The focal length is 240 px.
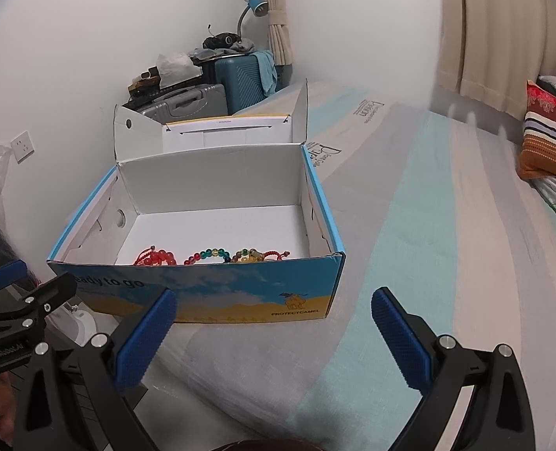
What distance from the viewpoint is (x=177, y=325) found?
270 mm

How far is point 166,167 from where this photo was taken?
37.2 centimetres

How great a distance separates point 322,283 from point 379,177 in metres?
0.40

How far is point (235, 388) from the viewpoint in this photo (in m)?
0.22

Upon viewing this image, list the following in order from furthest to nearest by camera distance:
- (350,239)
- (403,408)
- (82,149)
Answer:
(82,149) > (350,239) > (403,408)

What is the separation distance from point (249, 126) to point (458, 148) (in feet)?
2.49

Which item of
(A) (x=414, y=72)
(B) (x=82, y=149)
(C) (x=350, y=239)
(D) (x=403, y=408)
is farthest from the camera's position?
(A) (x=414, y=72)

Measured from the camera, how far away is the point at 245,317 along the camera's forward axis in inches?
10.24

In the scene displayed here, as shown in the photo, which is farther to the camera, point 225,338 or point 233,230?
point 233,230

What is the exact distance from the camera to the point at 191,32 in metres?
0.88

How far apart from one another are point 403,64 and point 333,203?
3.374 ft

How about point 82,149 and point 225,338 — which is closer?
point 225,338

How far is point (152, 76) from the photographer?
0.75 meters

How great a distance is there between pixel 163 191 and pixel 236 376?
33.2 centimetres

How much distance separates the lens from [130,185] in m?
0.39

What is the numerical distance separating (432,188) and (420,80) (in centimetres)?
83.6

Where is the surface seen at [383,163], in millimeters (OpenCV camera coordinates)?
(280, -165, 581)

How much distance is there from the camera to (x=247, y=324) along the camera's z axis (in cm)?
27.1

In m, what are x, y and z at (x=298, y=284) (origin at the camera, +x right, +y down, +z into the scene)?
(0.019, 0.055, 0.219)

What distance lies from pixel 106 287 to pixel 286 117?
1.777ft

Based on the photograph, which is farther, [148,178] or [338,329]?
[148,178]

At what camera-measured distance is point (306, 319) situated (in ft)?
0.89

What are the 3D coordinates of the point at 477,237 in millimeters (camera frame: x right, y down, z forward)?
(394, 24, 356)
